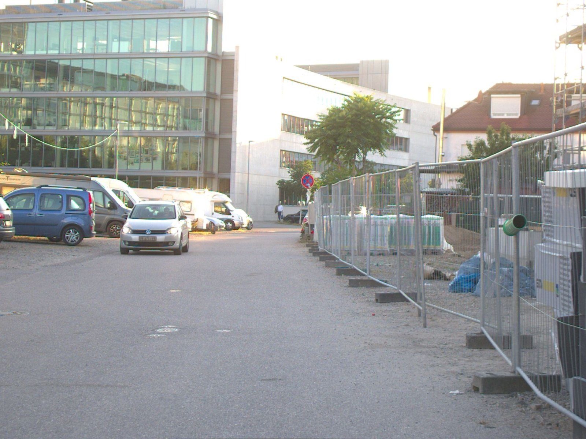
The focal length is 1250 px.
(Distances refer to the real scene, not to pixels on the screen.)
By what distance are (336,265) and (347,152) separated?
26.4 meters

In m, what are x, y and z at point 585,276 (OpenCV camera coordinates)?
(1.80, 0.35, 7.76)

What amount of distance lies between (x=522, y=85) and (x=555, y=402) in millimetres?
67212

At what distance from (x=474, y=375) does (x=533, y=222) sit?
2269mm

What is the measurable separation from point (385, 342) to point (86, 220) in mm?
26972

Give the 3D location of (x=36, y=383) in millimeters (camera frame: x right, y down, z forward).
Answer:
(-2107, 1344, 10279)

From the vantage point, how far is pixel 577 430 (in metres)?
8.56

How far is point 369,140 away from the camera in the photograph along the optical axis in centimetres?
5367

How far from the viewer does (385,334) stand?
1453 cm

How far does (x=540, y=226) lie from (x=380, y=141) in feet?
146

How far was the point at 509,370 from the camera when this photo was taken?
1154 centimetres

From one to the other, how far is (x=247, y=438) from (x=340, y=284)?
48.8 feet

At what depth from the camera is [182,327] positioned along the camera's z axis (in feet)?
49.0

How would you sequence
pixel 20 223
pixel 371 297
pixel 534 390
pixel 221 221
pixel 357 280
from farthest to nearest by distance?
pixel 221 221 > pixel 20 223 > pixel 357 280 > pixel 371 297 > pixel 534 390

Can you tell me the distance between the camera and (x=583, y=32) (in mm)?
32885

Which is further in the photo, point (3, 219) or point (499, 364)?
point (3, 219)

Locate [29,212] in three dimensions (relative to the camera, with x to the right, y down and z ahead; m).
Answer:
(-8.26, -0.24, 39.26)

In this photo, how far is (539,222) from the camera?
9298mm

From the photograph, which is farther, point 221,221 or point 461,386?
point 221,221

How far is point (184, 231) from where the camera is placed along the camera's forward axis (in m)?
36.1

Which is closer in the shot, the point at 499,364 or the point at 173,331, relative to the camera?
the point at 499,364

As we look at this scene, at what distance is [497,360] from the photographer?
12.2 m

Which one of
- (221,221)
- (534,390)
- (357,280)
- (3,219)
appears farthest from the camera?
(221,221)
